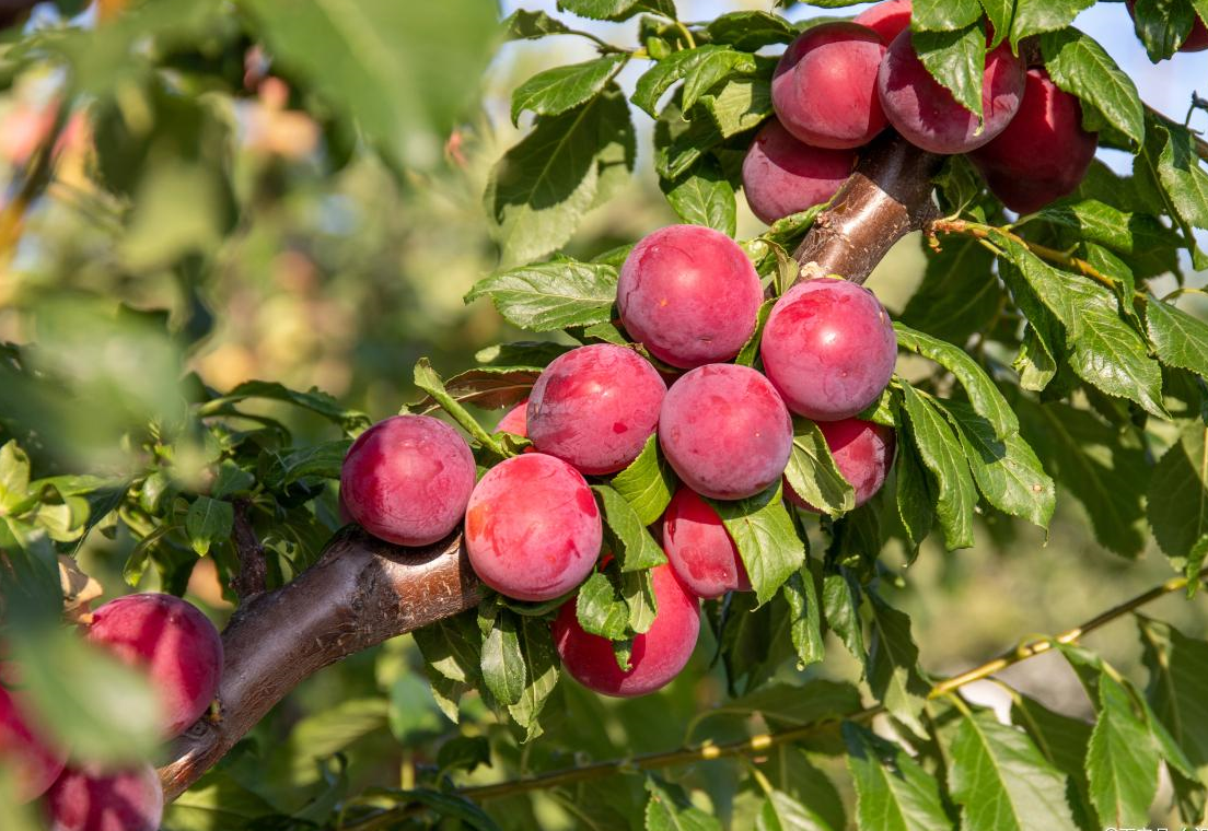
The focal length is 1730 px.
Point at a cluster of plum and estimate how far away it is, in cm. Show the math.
Location: (616, 428)
Endpoints: (404, 543), (882, 312)
Apparent size = √((882 − 404)² + (543 − 312)²) = 531 px
Actual size ≈ 16.8 cm
Depth = focal length × actual size ÷ apparent size = 1730 × 16.8 ÷ 531 = 54.7 cm
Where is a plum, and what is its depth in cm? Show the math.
Location: (533, 528)
Endpoints: (532, 453), (533, 599)
Apparent size = √((533 − 532)² + (599 − 453)²) = 146 px
Actual size ≈ 4.5 cm
Depth = focal length × actual size ÷ apparent size = 1730 × 4.5 ÷ 146 = 53.3 cm
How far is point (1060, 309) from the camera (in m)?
0.565
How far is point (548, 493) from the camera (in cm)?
53.8
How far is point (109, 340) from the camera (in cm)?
36.5
